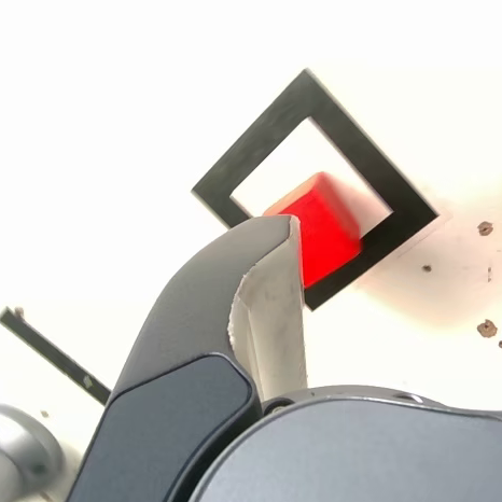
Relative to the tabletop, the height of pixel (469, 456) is 193 millimetres.
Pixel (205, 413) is 187 millimetres above the tabletop.
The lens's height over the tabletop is 233 millimetres.
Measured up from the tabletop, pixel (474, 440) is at 191 millimetres.
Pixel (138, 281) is 0 millimetres above the tabletop.
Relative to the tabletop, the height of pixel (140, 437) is 191 millimetres.
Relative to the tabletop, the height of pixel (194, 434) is 190 millimetres.
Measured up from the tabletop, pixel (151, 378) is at 181 millimetres.
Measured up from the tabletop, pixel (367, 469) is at 195 millimetres.
